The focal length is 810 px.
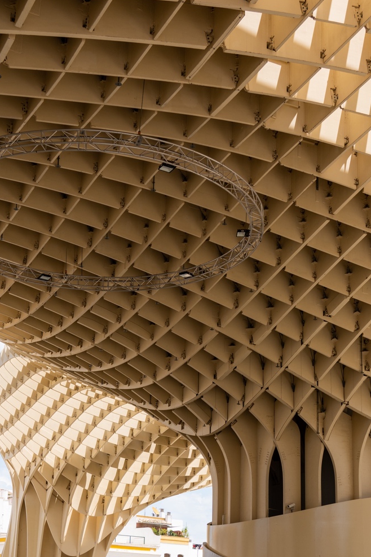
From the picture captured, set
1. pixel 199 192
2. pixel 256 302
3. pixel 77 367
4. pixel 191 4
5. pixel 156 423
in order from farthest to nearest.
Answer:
pixel 156 423, pixel 77 367, pixel 256 302, pixel 199 192, pixel 191 4

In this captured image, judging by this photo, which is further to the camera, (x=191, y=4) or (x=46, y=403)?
(x=46, y=403)

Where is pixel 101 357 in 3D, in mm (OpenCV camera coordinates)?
(-3739, 3511, 35672)

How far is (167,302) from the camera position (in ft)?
95.1

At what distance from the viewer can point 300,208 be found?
24.4m

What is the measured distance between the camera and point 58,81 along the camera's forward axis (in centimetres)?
1774

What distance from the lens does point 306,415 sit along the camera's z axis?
109 ft

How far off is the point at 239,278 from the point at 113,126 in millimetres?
8988

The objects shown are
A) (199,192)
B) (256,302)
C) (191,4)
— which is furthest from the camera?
(256,302)

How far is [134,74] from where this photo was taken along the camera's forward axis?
17.3 meters

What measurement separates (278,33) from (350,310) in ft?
45.9

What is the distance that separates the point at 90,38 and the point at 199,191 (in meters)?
7.50

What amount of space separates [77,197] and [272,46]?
8.10 metres

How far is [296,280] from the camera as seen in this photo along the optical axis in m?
27.5

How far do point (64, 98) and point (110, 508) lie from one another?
43.6 metres

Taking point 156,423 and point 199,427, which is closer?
point 199,427

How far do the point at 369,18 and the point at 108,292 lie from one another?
51.3 ft

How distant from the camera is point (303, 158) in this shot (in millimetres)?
21096

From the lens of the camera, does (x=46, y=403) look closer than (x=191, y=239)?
No

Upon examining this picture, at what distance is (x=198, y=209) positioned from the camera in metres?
24.5

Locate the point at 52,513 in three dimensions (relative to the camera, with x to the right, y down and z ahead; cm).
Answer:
(-923, 1630, 5476)

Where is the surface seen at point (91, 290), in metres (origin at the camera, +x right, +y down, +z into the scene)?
(-3.13, 0.41, 26.90)

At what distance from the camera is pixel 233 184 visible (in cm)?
2075
